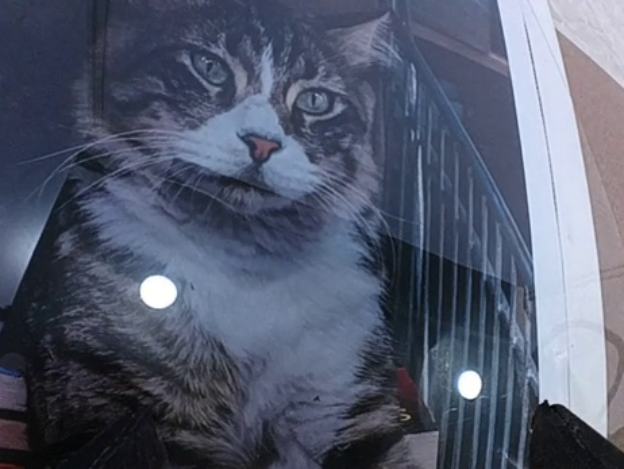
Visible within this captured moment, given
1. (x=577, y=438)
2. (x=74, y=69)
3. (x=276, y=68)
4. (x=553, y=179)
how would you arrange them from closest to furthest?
(x=577, y=438) < (x=74, y=69) < (x=276, y=68) < (x=553, y=179)

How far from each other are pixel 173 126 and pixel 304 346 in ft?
0.227

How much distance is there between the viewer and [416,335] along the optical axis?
13.5 cm

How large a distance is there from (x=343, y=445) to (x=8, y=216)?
0.341 feet

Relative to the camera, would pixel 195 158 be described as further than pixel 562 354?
No

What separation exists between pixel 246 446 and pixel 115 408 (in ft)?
0.108

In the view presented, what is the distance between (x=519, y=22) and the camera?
20.4 cm

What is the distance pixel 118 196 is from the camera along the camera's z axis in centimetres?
11.5

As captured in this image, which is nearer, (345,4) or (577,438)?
(577,438)

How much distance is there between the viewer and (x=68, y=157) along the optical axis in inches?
4.42

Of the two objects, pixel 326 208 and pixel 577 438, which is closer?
pixel 577 438

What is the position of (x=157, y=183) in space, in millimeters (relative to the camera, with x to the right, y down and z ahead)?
(-40, -13, 120)

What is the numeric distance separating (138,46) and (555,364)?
17.5 cm

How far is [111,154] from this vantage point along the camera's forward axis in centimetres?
11.7

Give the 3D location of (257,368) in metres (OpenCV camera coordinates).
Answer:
(-0.014, 0.034, 0.117)

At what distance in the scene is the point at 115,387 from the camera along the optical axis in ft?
0.338

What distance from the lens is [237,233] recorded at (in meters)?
0.125

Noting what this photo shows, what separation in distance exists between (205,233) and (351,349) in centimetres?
5.0

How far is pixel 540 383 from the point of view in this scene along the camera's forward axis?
14.8 centimetres

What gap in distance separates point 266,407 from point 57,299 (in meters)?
0.058

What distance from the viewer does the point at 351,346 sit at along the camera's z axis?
12.7 centimetres

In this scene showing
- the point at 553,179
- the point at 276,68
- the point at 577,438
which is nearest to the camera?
the point at 577,438

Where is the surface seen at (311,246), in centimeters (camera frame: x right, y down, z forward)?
(0.0, 0.3, 13.1)
